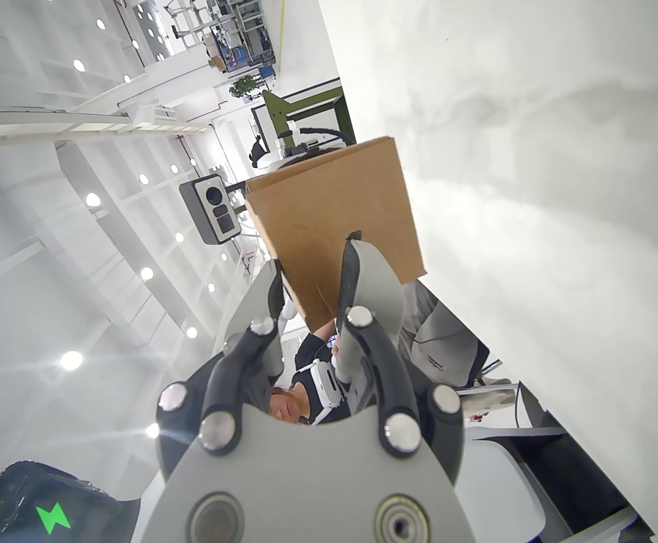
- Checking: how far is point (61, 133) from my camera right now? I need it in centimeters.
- around 345 centimeters
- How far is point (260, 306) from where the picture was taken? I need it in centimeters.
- around 10 centimeters
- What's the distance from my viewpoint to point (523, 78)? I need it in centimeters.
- around 16 centimeters
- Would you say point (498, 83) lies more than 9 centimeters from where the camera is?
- yes
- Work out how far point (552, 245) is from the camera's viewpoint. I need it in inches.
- around 8 inches
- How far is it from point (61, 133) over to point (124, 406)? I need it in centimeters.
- around 421 centimeters
